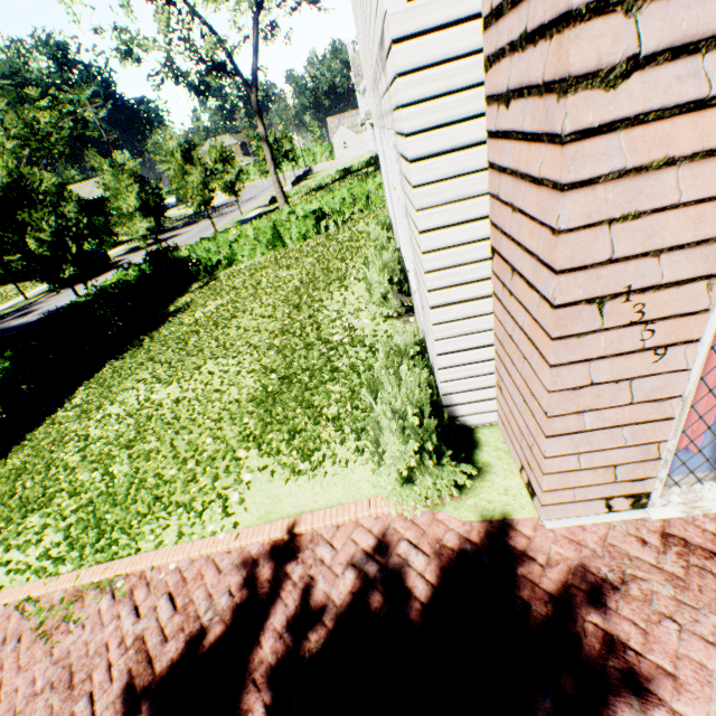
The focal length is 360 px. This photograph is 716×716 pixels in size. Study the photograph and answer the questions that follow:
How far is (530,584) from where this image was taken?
2859 mm

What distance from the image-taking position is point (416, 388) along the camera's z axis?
362cm

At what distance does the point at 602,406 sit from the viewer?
2.27 metres

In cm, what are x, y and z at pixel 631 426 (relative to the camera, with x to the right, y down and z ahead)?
(180, 45, 236)

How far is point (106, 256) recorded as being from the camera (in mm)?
28438

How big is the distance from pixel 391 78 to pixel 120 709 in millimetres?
5591

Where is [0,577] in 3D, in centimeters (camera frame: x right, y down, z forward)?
(-497, 306, 498)

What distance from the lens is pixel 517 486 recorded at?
3.49m

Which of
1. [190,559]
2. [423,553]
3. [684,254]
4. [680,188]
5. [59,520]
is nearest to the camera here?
[680,188]

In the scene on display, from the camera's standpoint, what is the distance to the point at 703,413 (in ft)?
9.00

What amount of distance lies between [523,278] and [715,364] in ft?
5.05

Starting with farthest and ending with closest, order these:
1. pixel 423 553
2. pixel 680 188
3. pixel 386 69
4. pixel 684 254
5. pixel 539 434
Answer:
pixel 423 553
pixel 386 69
pixel 539 434
pixel 684 254
pixel 680 188

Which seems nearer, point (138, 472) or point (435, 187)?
point (435, 187)

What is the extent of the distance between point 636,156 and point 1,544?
8.51 m

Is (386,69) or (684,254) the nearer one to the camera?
(684,254)

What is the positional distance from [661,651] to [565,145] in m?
3.15

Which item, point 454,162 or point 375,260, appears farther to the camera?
point 375,260

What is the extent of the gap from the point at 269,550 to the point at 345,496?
0.97 metres

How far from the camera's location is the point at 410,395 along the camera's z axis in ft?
11.6

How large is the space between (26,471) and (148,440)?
119 inches

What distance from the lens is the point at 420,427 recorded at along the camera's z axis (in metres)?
3.61

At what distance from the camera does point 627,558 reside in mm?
2822

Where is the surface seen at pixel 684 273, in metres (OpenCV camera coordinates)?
(1.63, -0.42, 1.79)
